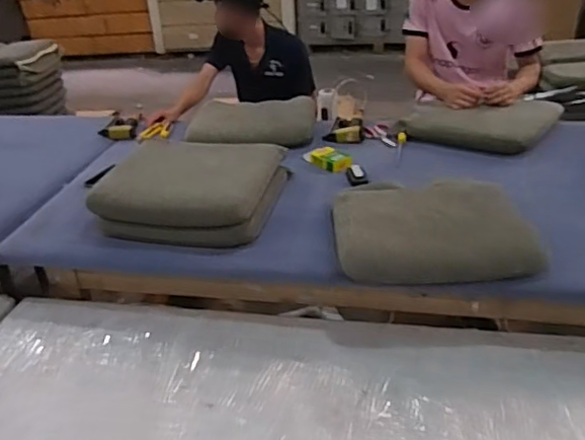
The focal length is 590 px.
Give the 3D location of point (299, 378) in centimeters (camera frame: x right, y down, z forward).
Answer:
(1.4, 33.7, 124.5)

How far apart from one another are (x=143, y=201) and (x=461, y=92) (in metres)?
1.19

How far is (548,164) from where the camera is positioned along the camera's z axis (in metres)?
1.81

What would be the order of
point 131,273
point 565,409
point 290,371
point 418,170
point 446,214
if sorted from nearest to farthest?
point 565,409
point 290,371
point 446,214
point 131,273
point 418,170

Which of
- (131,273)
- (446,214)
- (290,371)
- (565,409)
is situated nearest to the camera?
(565,409)

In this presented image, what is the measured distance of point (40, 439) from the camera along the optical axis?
3.715ft

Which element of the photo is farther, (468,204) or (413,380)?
(468,204)

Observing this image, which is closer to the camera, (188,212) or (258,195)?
(188,212)

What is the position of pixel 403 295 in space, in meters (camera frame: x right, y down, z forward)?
(0.261, 0.179, 1.409)

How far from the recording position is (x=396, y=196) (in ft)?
4.94

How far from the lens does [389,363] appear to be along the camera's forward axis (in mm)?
1260

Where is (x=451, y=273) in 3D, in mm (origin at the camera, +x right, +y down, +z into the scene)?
(345, 116, 1299)

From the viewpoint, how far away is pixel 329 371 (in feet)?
4.10

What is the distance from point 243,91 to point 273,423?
170.5cm

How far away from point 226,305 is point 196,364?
36.65 inches

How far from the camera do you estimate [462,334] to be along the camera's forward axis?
1322 mm

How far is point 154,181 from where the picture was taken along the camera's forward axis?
1.57 m

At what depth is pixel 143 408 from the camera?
3.921 feet

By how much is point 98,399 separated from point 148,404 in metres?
0.11

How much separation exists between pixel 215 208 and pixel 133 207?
214 millimetres

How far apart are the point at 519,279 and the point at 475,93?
35.84 inches

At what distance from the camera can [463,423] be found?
1121mm

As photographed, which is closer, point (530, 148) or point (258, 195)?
point (258, 195)
